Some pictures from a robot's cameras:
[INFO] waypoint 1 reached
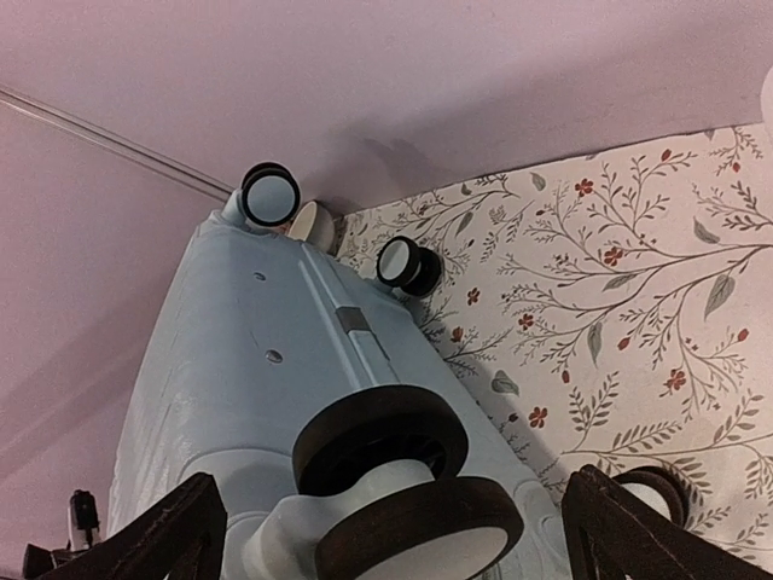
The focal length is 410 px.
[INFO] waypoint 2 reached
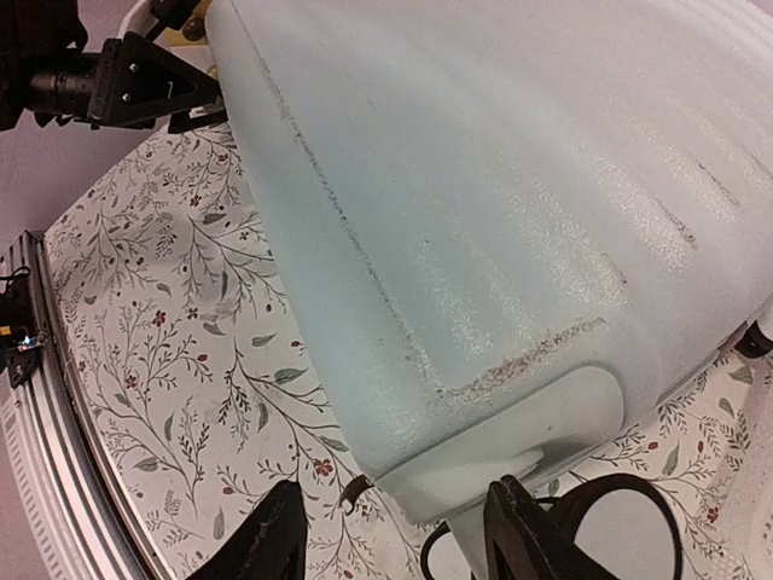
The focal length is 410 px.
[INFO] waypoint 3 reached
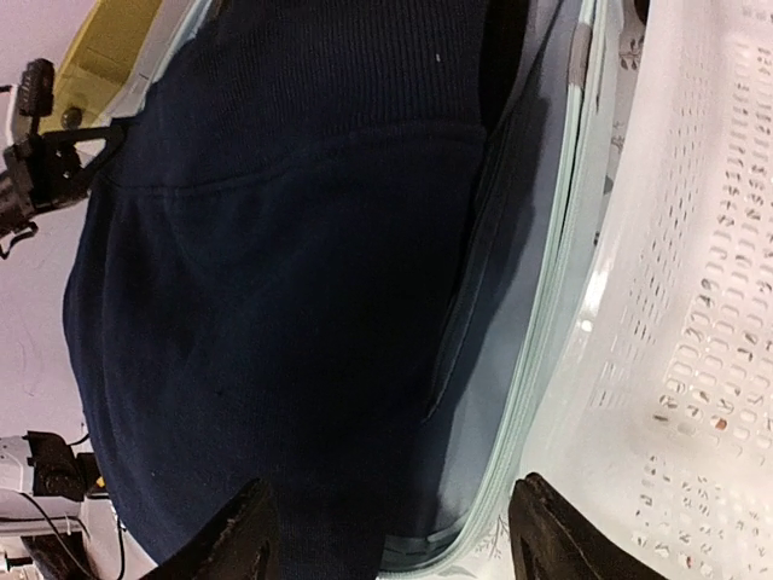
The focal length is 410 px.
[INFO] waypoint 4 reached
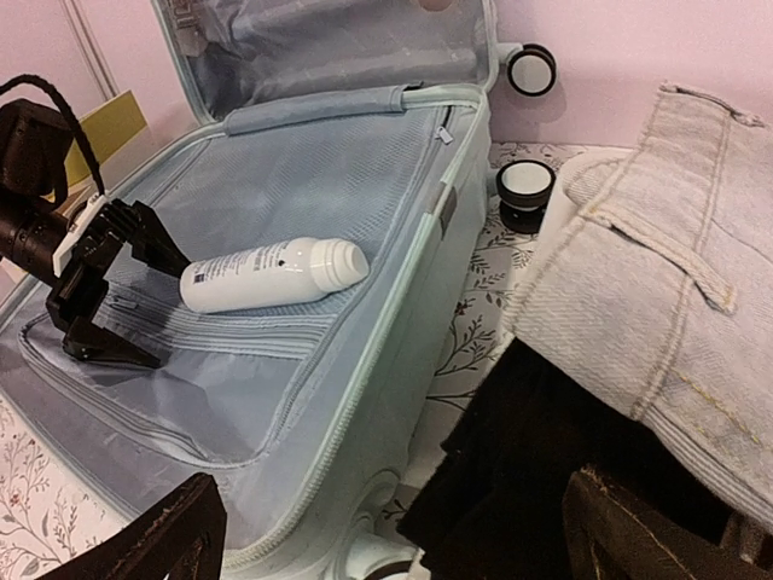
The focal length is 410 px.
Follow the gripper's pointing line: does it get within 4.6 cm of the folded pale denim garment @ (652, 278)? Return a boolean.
false
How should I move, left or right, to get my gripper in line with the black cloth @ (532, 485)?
right
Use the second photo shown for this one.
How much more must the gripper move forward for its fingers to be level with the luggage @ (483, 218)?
5.1 cm
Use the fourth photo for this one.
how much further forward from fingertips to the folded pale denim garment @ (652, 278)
2.2 cm
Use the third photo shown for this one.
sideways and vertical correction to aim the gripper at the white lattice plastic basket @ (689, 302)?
right 16.1 cm, up 0.3 cm
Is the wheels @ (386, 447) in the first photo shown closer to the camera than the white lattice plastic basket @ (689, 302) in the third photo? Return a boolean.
true
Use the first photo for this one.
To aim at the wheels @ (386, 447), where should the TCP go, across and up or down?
left 0.2 cm, up 0.1 cm
